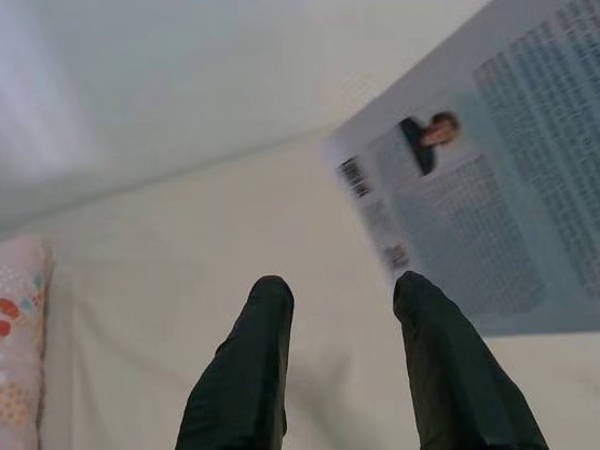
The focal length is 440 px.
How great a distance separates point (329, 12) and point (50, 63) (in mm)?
526

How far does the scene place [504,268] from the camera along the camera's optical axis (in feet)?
0.638

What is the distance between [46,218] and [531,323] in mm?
956

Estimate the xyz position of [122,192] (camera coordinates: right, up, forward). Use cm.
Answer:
(-37.2, 6.8, 92.8)

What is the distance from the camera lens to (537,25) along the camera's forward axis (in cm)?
15.0

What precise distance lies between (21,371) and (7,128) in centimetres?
51.3

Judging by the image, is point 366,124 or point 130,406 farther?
point 130,406

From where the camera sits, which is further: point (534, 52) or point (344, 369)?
point (344, 369)

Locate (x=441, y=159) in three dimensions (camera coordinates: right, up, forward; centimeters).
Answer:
(6.5, 3.0, 20.1)

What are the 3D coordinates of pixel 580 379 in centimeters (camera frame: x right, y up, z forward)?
(28.0, -15.4, 42.9)

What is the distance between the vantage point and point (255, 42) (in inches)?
33.34

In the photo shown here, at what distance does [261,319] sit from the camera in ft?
0.273

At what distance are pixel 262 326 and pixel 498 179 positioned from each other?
0.143m

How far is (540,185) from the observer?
17.2cm

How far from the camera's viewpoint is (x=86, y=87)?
822mm

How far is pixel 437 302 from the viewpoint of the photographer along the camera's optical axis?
87 millimetres

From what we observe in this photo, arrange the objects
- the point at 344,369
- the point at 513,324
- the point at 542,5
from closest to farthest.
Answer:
1. the point at 542,5
2. the point at 513,324
3. the point at 344,369

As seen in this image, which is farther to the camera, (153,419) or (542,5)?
(153,419)

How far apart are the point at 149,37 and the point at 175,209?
1.048 ft

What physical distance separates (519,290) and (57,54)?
34.27 inches

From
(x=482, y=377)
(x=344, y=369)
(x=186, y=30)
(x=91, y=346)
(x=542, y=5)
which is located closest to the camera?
(x=482, y=377)

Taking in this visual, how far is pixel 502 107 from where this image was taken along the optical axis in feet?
0.558

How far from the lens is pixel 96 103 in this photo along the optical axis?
835 mm
